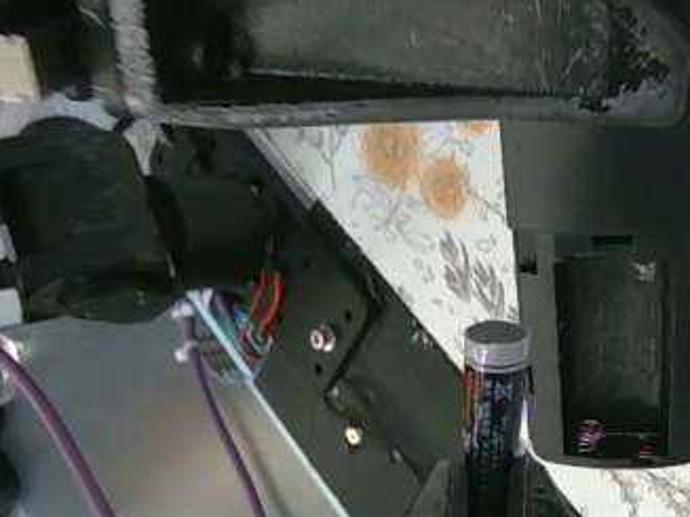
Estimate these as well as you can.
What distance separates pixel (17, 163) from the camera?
It's roughly 0.427 meters from the lens.
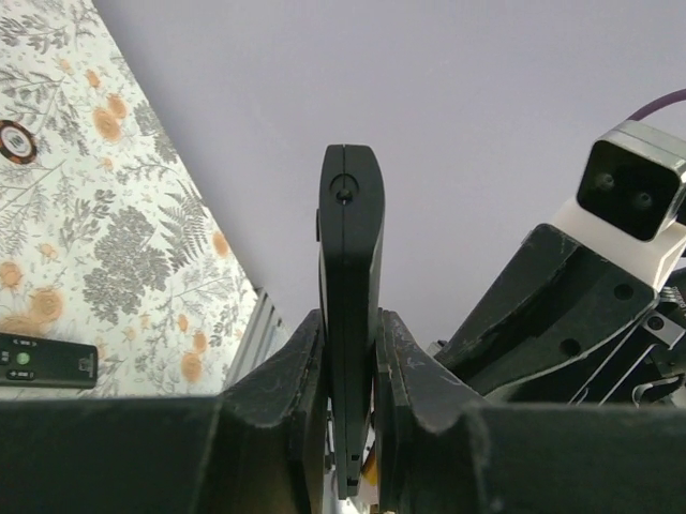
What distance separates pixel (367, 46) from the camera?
It's roughly 0.605 meters from the lens.
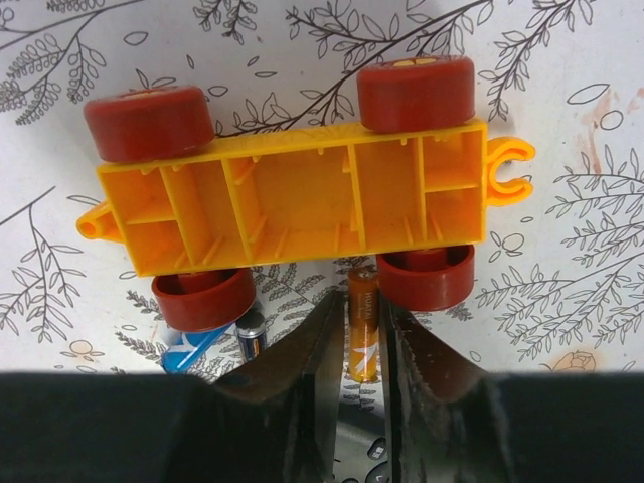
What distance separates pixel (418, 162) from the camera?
It's roughly 0.105 meters from the lens.
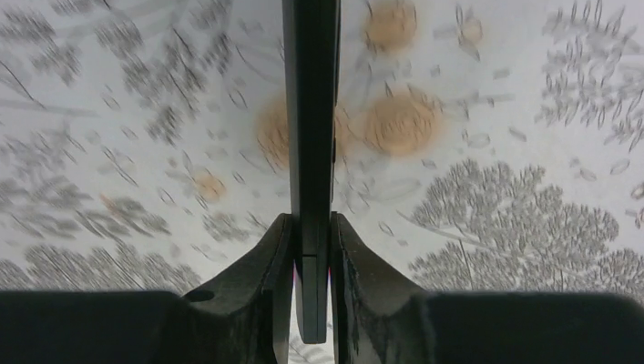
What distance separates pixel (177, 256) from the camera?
It's roughly 0.204 meters from the lens.
